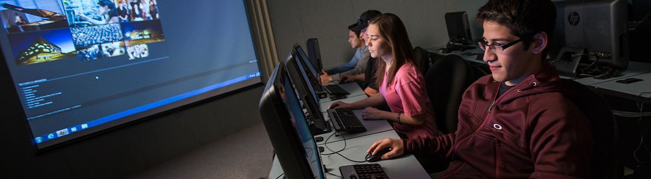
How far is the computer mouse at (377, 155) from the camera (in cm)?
149.7
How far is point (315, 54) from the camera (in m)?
3.79
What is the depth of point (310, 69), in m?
2.84
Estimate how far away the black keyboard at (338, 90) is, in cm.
300.7
